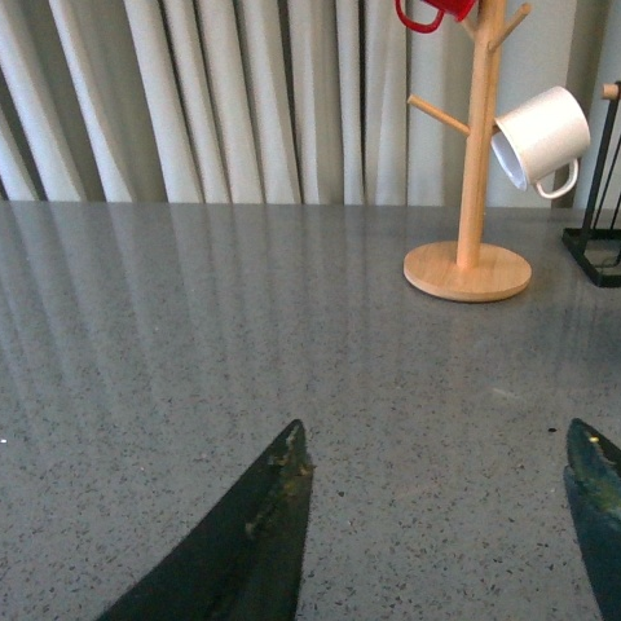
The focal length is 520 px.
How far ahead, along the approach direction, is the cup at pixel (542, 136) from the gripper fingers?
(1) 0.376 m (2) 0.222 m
(1)
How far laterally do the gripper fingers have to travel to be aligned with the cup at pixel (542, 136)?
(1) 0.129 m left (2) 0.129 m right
(2)
